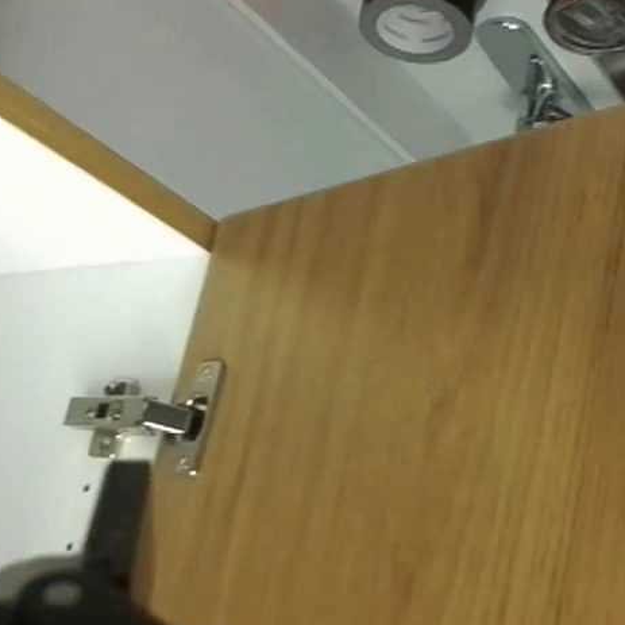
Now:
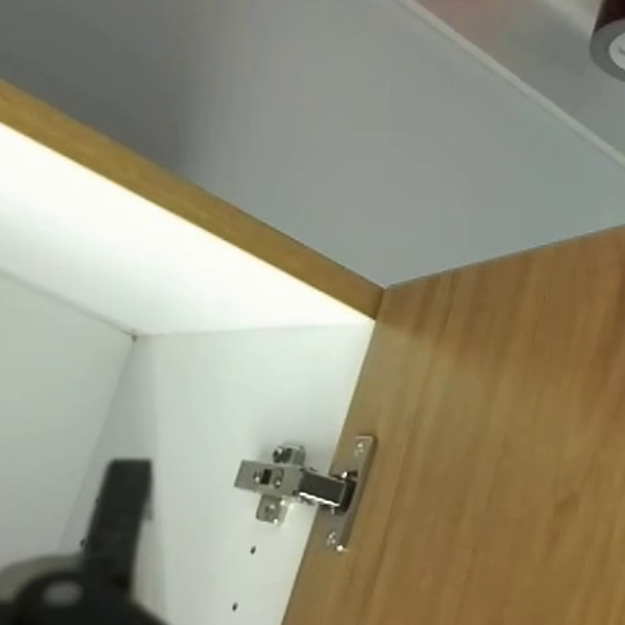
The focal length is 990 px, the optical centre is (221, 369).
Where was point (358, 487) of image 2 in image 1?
[207, 413]
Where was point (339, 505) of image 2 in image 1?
[186, 432]
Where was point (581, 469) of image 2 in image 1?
[455, 369]
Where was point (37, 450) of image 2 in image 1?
out of view
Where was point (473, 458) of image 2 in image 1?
[337, 371]
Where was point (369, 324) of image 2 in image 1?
[204, 255]
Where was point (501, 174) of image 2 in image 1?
[274, 139]
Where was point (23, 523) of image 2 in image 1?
out of view
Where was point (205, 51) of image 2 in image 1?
out of view
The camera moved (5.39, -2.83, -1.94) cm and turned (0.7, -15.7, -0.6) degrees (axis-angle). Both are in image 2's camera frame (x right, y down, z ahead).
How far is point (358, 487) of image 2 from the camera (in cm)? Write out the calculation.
Match in image 1: (207, 413)
Lens distortion: small
Corrected for the turn = (207, 413) rotated by (-0.7, 15.7, 0.6) degrees = (484, 428)
Disparity in x = 484 - 358 = 126 px
Pixels from centre = 484 - 221 = 263 px
Depth = (focal length * move right - pixels from centre * move ahead) / disparity = (990 * 5.39 - 263 * (-1.94)) / 126 = (5336.1 - (-510.22)) / 126 = 5846.32 / 126 = 46.4 cm
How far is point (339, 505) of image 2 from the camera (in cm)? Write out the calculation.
Match in image 1: (186, 432)
Lens distortion: small
Corrected for the turn = (186, 432) rotated by (-0.7, 15.7, 0.6) degrees = (461, 447)
Disparity in x = 461 - 339 = 122 px
Pixels from centre = 461 - 221 = 240 px
Depth = (focal length * move right - pixels from centre * move ahead) / disparity = (990 * 5.39 - 240 * (-1.94)) / 122 = (5336.1 - (-465.6)) / 122 = 5801.7 / 122 = 47.6 cm
